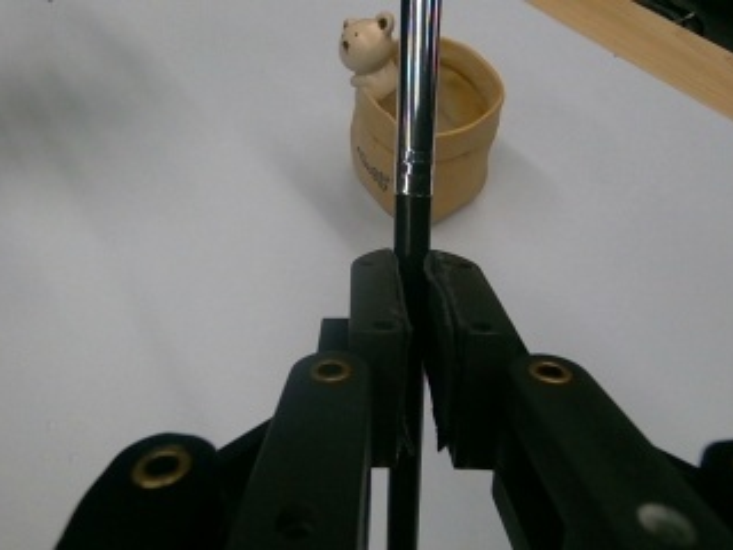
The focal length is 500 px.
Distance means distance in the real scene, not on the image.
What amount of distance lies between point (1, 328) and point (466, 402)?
299 millimetres

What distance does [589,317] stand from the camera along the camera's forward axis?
0.871 ft

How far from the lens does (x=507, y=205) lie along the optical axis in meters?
0.305

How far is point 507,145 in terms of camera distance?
330 millimetres

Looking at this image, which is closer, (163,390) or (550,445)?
(550,445)

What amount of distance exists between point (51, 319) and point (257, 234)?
0.404ft

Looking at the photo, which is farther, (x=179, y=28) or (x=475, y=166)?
(x=179, y=28)

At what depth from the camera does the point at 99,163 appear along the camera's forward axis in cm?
33.5

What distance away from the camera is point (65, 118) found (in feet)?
1.179

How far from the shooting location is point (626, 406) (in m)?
0.240

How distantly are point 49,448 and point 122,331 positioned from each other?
6.5 cm

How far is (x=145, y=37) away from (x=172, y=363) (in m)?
0.289

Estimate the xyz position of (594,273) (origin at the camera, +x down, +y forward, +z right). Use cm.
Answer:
(-0.1, 27.9, 12.8)

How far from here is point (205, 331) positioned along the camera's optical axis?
0.271 m

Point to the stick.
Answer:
[415,113]

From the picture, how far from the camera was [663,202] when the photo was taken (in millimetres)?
301

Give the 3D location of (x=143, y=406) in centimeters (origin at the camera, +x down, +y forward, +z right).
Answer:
(6.7, 25.1, -11.3)

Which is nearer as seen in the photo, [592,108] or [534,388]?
[534,388]
